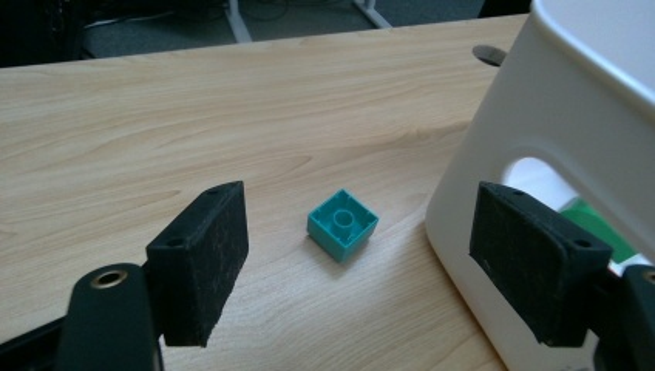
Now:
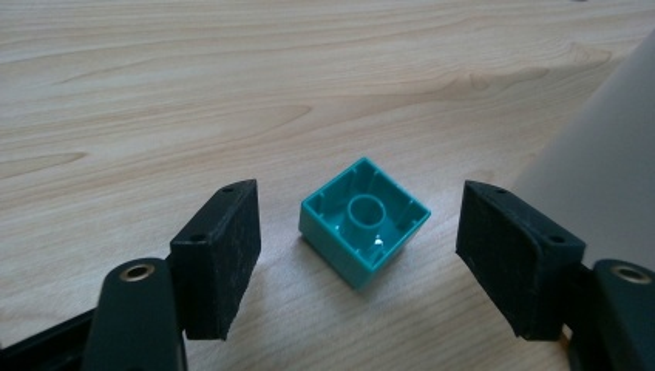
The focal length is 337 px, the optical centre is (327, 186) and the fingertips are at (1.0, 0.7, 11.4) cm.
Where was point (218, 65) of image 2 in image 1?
[251, 131]
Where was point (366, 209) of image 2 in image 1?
[343, 217]
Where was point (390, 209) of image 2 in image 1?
[356, 217]
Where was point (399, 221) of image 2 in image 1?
[362, 223]
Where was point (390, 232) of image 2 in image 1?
[357, 229]
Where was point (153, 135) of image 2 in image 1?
[217, 178]
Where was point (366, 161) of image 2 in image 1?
[343, 190]
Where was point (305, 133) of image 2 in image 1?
[308, 174]
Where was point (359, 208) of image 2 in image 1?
[339, 217]
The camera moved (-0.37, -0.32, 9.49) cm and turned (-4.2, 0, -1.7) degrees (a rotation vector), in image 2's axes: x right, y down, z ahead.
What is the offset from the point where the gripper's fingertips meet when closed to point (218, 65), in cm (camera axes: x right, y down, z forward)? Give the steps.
In image 1: (251, 131)
Lens distortion: small
Corrected for the turn = (251, 131) rotated by (4.2, 0, 1.7) degrees = (252, 103)
Parallax in y = 103 - 65 = 38 px
Pixels from centre = 103 - 186 = -83 px
Depth = (focal length * move down - pixels from centre * move ahead) / parallax = (337 * (-0.32) - (-83) * 9.49) / 38 = (-107.84 - (-787.67)) / 38 = 679.83 / 38 = 17.9 cm
Right of the camera = (x - centre x) * depth / focal length = (218 - 327) * 17.9 / 337 = -5.8 cm
Down from the camera = (y - centre y) * depth / focal length = (65 - 186) * 17.9 / 337 = -6.4 cm
From the fingertips = (right, down, depth) - fingertips = (-5.8, -6.4, 17.9) - (1.0, 0.7, 11.4) = (-6.8, -7.1, 6.5) cm
Between the fingers? no
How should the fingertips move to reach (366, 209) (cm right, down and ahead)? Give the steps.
In image 1: (343, 217)
Lens distortion: small
Corrected for the turn = (343, 217) rotated by (4.2, 0, 1.7) degrees = (342, 193)
Parallax in x = 342 - 366 = -24 px
Pixels from centre = 342 - 327 = 15 px
Depth = (focal length * move right - pixels from centre * move ahead) / parallax = (337 * (-0.37) - 15 * 9.49) / (-24) = (-124.69 - 142.35) / (-24) = -267.04 / (-24) = 11.1 cm
Right of the camera = (x - centre x) * depth / focal length = (366 - 327) * 11.1 / 337 = 1.3 cm
Down from the camera = (y - centre y) * depth / focal length = (209 - 186) * 11.1 / 337 = 0.8 cm
From the fingertips = (right, down, depth) - fingertips = (1.3, 0.8, 11.1) - (1.0, 0.7, 11.4) = (0.3, 0.1, -0.3) cm
Between the fingers? yes
